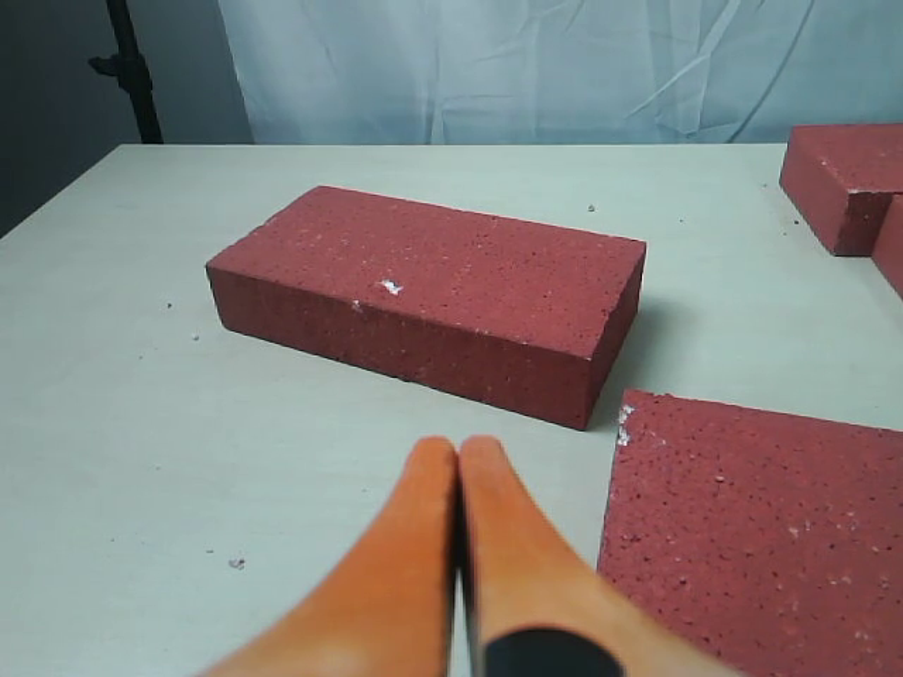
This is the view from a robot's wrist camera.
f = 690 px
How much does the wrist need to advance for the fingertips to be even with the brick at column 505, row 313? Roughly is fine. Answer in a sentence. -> Counting only the direction the gripper points, the brick at column 505, row 313 is ahead of the jaw tips by 0.24 meters.
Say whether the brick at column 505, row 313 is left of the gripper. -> no
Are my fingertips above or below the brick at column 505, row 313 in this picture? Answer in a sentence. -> In the picture, the fingertips are below the brick at column 505, row 313.
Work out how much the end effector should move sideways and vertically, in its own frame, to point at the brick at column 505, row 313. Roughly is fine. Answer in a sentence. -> The alignment correction needed for the brick at column 505, row 313 in the end effector's frame is 0.03 meters right and 0.06 meters down.
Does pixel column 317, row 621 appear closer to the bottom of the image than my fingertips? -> Yes.
